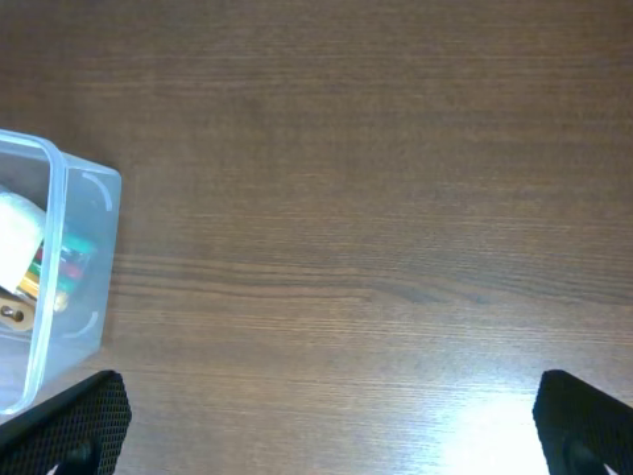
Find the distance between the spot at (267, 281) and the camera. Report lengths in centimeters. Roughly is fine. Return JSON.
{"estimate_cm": 37}
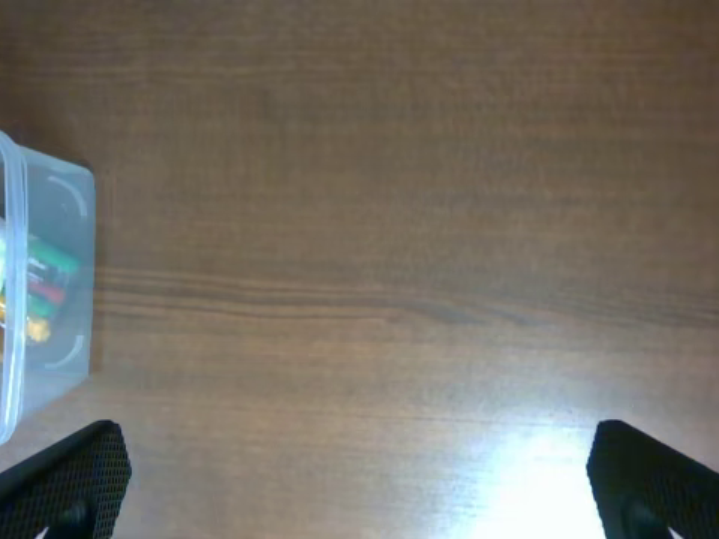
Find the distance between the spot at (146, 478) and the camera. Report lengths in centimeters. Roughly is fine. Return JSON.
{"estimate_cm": 38}
